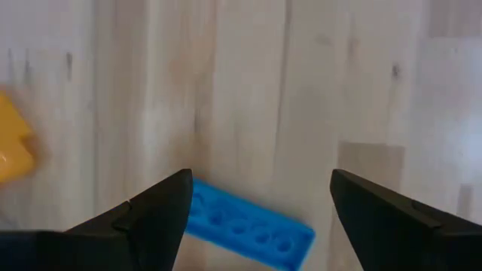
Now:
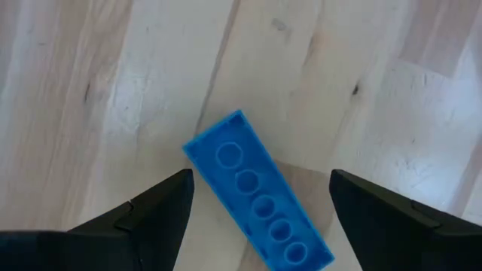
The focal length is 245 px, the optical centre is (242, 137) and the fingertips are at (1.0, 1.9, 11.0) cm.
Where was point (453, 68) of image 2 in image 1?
out of view
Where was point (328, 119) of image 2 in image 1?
[377, 100]
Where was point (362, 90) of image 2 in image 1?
[400, 70]
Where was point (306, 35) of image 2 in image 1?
[344, 42]
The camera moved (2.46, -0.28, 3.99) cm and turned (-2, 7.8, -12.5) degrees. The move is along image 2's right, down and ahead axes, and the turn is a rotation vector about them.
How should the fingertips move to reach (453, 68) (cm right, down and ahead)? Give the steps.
Match in image 1: out of view, so can't triangulate
Depth ≈ 14.3 cm
Right of the camera ≈ 12.5 cm
Down from the camera ≈ -4.1 cm
Offset = (right, down, depth) − fingertips = (12.5, -4.1, 14.3) − (1.0, 1.9, 11.0) = (11.5, -6.0, 3.3) cm
Between the fingers? no
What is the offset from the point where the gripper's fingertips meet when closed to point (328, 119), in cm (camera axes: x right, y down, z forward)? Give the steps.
Match in image 1: (377, 100)
Lens distortion: small, but the point shifts too little to triangulate reliably
Depth ≈ 13.5 cm
Right of the camera = (x − centre x) × depth ÷ focal length = (328 − 242) × 13.5 ÷ 245 = 4.7 cm
Down from the camera = (y − centre y) × depth ÷ focal length = (119 − 137) × 13.5 ÷ 245 = -1.0 cm
Offset = (right, down, depth) − fingertips = (4.7, -1.0, 13.5) − (1.0, 1.9, 11.0) = (3.7, -2.9, 2.5) cm
Between the fingers? no
